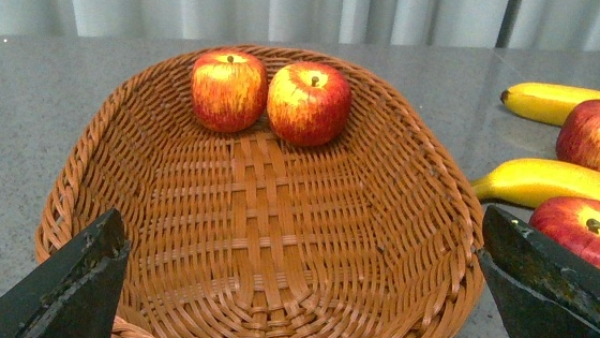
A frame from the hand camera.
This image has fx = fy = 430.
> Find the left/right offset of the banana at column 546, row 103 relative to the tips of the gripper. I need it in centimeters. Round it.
Right by 29 cm
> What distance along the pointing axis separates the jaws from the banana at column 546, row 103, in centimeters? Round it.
Roughly 31 cm
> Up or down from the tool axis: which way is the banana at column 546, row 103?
Down
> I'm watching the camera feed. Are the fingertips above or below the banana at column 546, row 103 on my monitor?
Below
